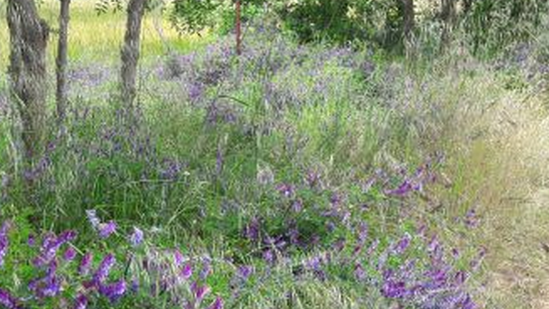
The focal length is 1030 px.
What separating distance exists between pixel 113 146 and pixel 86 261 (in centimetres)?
215

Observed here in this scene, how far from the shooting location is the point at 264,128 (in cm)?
578

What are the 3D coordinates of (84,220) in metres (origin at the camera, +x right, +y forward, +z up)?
(-0.75, 4.05, -0.26)

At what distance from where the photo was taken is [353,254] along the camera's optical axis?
4157 millimetres

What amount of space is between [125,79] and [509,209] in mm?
2656

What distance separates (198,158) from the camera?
4.96 meters

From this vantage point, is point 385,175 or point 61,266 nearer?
point 61,266

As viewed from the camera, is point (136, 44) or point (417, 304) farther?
point (136, 44)

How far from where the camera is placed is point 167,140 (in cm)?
526

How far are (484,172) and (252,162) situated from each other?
2459mm

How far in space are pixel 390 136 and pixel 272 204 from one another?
7.39 ft

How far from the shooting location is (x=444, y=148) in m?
6.97

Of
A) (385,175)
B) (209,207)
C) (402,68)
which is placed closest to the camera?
(209,207)

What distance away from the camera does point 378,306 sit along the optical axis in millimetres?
3625

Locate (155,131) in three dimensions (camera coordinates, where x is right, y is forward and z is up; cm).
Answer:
(-61, 527, 12)

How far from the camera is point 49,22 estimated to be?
5416 mm

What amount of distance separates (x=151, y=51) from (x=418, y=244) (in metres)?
8.78

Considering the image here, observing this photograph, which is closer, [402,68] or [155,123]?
[155,123]

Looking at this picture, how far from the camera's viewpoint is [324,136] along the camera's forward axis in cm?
611

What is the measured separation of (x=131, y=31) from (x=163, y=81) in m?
2.13

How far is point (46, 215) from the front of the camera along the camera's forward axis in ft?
13.0

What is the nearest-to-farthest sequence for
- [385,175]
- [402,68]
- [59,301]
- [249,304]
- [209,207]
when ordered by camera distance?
[59,301]
[249,304]
[209,207]
[385,175]
[402,68]

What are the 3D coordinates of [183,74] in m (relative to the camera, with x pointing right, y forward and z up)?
(-0.80, 9.11, 0.70)
